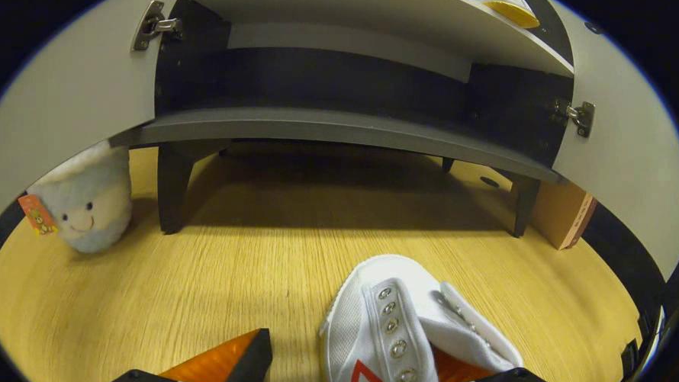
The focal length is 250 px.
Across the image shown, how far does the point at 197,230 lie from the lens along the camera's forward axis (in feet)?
0.71

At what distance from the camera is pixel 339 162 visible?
17.25 inches

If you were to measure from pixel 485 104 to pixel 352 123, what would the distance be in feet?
1.15

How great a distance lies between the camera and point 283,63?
14.11 inches

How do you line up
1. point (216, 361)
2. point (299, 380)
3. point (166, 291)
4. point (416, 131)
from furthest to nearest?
point (416, 131), point (166, 291), point (299, 380), point (216, 361)

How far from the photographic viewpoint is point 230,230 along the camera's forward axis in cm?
22.6

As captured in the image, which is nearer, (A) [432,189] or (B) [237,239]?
(B) [237,239]

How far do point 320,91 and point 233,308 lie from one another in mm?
390

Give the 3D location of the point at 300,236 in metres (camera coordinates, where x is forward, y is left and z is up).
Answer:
(0.236, 0.038, -0.051)

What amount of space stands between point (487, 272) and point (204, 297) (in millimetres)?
285

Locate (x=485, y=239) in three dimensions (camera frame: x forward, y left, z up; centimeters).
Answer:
(28.4, -20.1, -6.7)

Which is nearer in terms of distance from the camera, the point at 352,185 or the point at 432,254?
the point at 432,254

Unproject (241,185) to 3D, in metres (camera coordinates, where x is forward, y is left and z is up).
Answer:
(0.311, 0.131, 0.011)

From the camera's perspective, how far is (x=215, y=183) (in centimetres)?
30.9

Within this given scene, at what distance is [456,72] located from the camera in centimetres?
40.6

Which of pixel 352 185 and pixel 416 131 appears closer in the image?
pixel 416 131

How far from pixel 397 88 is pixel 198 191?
1.270 ft

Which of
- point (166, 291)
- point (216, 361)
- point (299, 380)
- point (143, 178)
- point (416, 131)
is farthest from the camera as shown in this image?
point (143, 178)

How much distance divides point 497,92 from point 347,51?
0.27 m

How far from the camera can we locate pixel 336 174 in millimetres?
384

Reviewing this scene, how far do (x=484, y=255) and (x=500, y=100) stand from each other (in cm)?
30.7

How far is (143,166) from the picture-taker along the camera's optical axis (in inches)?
13.42

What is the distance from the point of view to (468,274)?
21.9cm
